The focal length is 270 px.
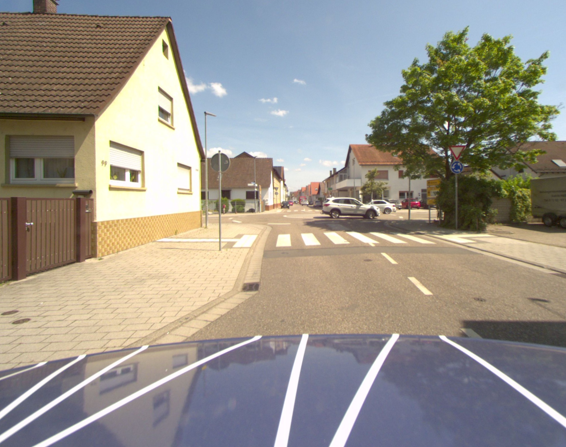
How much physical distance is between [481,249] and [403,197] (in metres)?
33.4

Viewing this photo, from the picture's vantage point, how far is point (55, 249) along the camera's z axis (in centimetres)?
641

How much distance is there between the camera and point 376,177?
127 ft

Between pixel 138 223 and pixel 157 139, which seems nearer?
pixel 138 223

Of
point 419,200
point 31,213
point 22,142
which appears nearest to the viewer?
point 31,213

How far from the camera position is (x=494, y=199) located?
1298cm

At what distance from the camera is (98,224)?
24.7 ft

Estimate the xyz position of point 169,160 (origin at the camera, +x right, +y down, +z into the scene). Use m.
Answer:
(-4.63, -2.65, 11.35)

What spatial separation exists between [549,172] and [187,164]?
43006 mm

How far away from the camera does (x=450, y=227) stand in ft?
42.1

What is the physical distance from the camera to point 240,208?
30.9 m

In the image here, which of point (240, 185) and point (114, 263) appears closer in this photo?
point (114, 263)

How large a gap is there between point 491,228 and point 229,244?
12531 mm

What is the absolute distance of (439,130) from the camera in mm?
16153

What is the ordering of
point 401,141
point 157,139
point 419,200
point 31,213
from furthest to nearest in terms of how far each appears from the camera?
point 419,200 → point 401,141 → point 157,139 → point 31,213

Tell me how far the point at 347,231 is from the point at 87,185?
10025 millimetres

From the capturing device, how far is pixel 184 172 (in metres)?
13.0

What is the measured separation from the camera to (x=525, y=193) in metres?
12.7

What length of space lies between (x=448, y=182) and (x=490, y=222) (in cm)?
299

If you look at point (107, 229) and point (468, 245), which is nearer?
point (107, 229)

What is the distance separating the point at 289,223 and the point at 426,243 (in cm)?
962

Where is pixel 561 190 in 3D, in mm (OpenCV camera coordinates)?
(12430, -1451, 10722)

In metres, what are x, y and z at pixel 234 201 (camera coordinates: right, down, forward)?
(-5.51, -2.74, 32.11)
